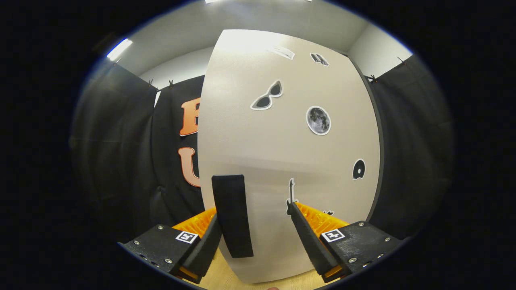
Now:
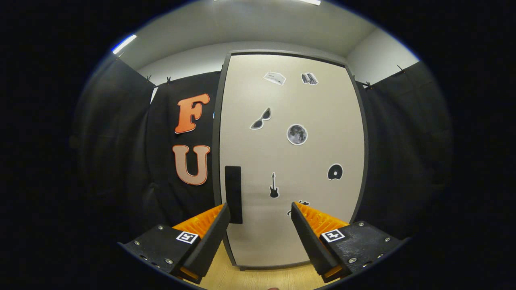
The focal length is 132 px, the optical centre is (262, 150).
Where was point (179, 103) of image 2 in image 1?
[182, 105]
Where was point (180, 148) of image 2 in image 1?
[186, 151]
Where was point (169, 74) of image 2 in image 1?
[171, 77]
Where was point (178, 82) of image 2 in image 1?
[181, 85]
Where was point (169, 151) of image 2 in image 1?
[175, 154]
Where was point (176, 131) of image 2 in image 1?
[181, 134]
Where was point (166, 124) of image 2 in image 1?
[171, 127]
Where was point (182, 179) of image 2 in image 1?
[189, 182]
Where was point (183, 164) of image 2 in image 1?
[189, 167]
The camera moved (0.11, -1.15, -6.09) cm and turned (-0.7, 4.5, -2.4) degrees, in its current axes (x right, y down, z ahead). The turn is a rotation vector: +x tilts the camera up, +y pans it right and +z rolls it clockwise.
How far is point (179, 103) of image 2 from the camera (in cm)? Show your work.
In image 1: (182, 105)
Lens distortion: too large to triangulate
Estimated depth ≈ 88.3 cm
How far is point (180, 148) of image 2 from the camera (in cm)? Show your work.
In image 1: (186, 151)
Lens distortion: too large to triangulate
Estimated depth ≈ 87.8 cm
